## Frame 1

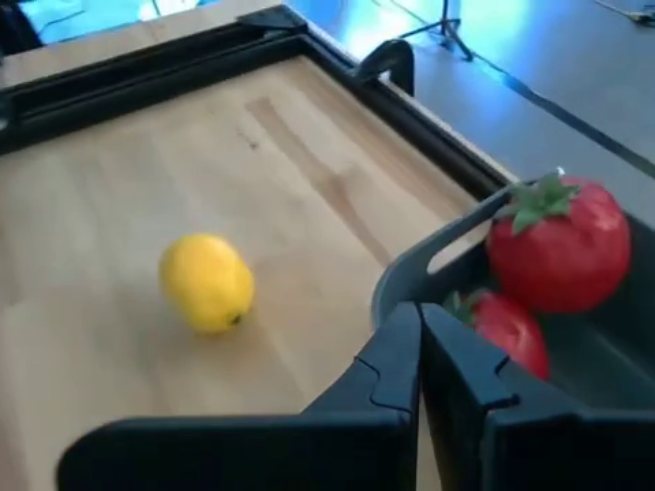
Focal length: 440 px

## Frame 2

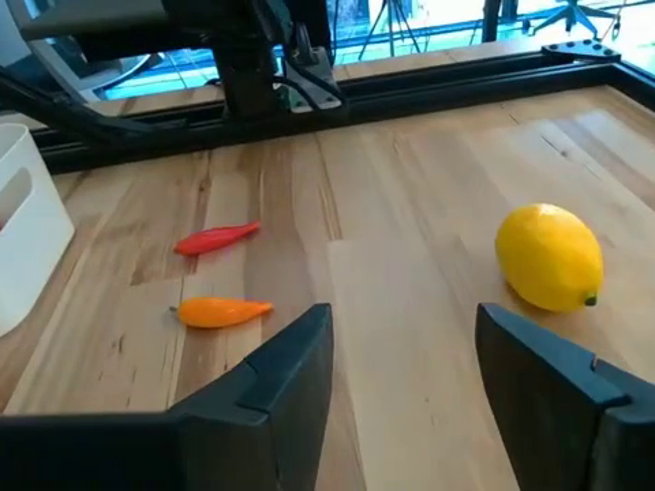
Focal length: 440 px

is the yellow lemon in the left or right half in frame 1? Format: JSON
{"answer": "left"}
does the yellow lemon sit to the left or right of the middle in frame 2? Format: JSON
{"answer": "right"}
